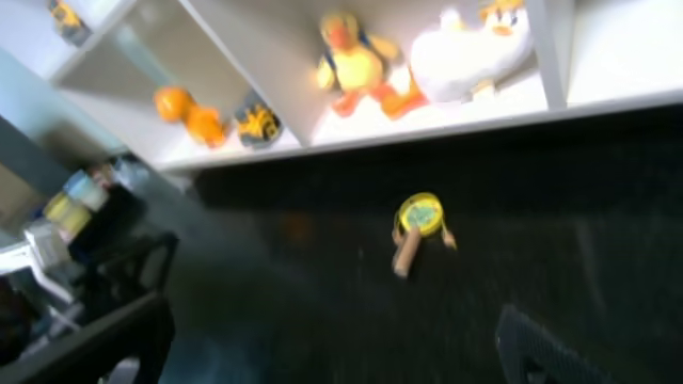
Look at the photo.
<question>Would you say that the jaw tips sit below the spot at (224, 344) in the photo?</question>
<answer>no</answer>
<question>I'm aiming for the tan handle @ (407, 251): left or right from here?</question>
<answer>right</answer>
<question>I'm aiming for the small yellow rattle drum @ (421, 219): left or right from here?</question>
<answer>right</answer>
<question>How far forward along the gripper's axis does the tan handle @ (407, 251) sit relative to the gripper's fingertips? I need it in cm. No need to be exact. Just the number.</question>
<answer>23</answer>
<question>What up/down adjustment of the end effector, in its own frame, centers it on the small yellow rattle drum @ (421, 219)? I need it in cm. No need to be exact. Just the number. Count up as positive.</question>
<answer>-14</answer>
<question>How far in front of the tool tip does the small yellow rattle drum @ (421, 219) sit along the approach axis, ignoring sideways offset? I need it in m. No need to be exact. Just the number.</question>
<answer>0.27</answer>
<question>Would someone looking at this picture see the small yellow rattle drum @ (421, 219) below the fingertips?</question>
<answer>no</answer>
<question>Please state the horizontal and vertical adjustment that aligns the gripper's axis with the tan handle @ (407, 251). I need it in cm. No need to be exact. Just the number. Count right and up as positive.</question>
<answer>(7, -16)</answer>
